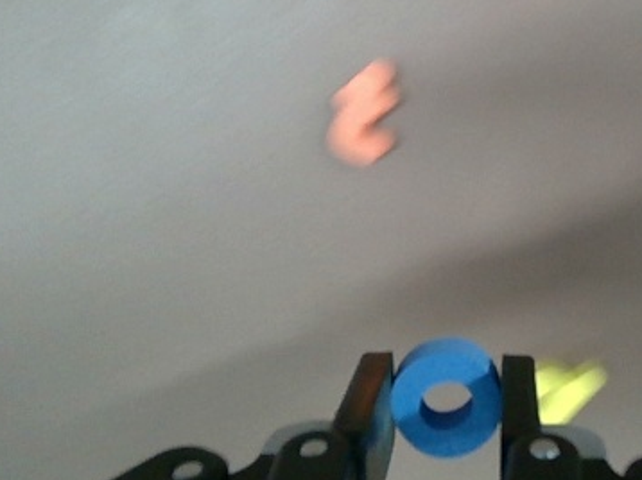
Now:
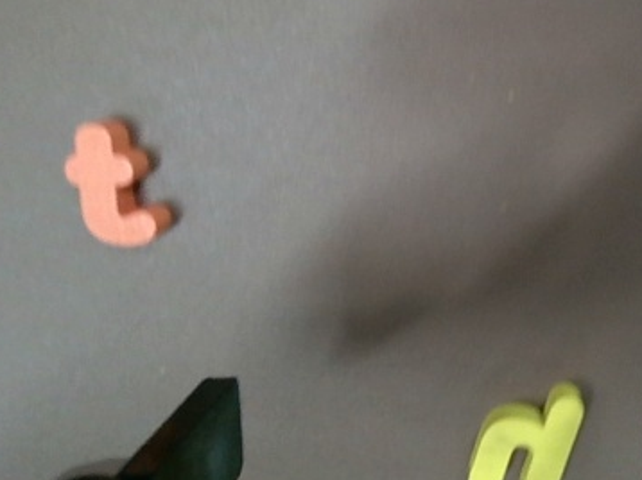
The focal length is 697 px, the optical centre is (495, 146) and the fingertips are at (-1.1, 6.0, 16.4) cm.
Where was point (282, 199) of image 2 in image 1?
[463, 151]
